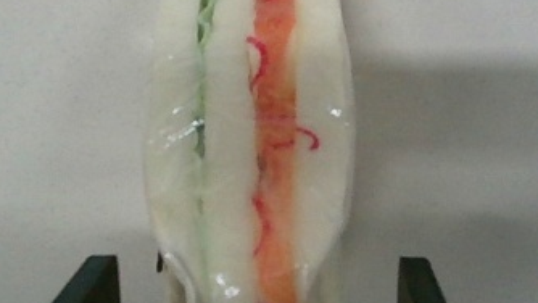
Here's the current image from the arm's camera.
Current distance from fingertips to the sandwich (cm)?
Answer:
About 3.8 centimeters
